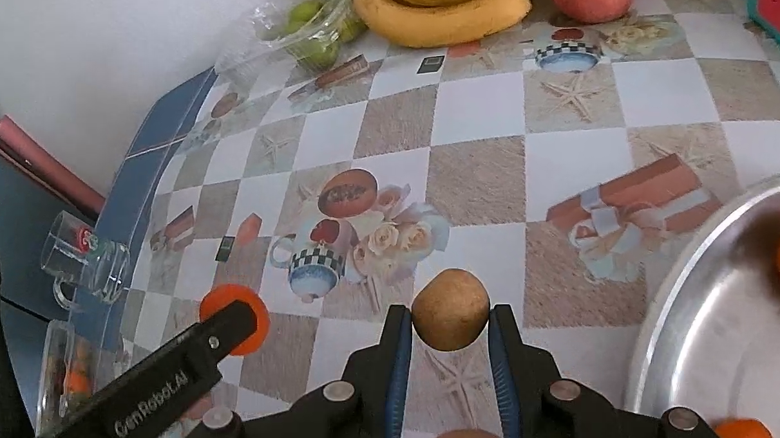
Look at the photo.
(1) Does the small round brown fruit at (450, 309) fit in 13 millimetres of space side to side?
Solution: no
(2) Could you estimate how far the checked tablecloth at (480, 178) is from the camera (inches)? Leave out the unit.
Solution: 9.9
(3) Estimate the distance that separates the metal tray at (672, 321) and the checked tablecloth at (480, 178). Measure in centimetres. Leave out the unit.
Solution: 14.6
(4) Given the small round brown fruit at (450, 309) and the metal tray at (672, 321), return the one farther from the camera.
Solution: metal tray
